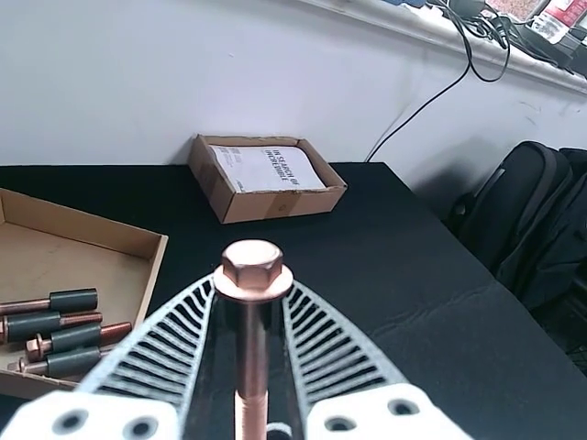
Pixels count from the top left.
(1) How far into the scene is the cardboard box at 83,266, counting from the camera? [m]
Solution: 0.384 metres
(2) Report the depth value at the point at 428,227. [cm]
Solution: 73.9 centimetres
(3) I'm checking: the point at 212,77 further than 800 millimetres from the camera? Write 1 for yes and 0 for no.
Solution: 0
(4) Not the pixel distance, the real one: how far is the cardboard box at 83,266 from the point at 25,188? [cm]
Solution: 11.9 centimetres
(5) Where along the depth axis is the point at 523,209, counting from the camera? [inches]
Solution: 34.9 inches
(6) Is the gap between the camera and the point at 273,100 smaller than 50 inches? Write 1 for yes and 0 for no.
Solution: 1
